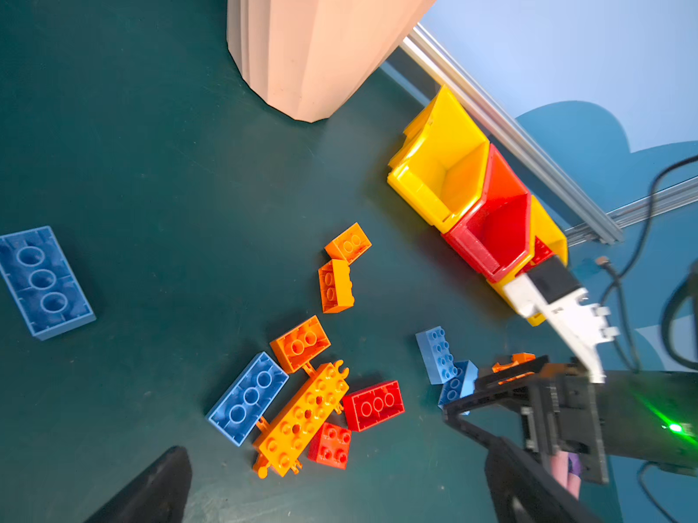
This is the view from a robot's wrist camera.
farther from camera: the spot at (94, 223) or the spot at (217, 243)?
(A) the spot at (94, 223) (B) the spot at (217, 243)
(B)
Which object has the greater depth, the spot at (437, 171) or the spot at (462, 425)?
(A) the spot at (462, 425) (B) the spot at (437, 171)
(B)
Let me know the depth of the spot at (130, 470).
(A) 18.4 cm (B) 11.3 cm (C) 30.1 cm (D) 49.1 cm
(A)
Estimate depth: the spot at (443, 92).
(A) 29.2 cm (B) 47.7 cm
(B)
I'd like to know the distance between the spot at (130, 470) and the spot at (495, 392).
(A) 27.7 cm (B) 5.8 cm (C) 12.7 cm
(A)
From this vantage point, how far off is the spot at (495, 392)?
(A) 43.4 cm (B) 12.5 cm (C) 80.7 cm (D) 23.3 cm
(D)
